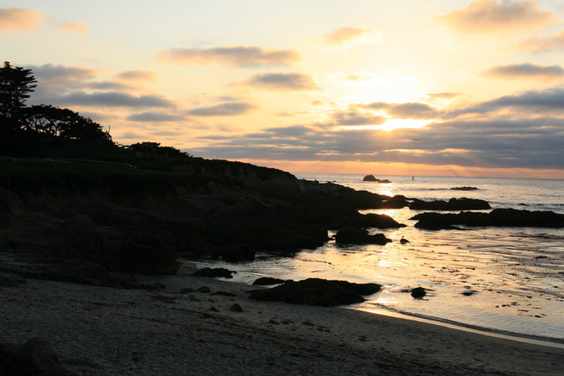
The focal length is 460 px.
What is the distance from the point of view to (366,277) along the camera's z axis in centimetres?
2323

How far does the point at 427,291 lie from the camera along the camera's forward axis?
2000cm

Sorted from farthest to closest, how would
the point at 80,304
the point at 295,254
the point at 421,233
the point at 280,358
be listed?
1. the point at 421,233
2. the point at 295,254
3. the point at 80,304
4. the point at 280,358

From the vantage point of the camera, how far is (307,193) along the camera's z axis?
66.2 m

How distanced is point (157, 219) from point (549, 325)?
856 inches

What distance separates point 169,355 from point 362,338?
5926mm

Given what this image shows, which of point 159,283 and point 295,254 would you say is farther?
point 295,254

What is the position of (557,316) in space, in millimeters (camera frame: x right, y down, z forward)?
(9742, 4532, 16266)

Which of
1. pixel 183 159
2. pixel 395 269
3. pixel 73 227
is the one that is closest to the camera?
pixel 73 227

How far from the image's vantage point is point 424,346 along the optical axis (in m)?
12.7

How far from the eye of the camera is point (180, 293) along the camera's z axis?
56.0 ft

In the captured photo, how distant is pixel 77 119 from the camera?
2699 inches

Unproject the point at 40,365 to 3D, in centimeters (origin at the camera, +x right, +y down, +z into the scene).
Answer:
(-350, 258, 669)

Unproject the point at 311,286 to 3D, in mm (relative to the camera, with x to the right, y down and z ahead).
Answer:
(1142, 3801, 17688)

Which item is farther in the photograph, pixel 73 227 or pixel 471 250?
pixel 471 250

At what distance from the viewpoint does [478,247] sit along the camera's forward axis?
35.5 metres

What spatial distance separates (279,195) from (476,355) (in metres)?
49.0

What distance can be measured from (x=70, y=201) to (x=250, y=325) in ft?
71.6

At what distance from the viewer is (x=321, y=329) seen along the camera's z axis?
1359cm

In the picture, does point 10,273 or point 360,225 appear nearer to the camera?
point 10,273

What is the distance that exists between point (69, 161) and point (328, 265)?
34.3 m

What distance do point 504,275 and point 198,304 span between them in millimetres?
16672

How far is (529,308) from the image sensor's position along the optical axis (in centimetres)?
1719
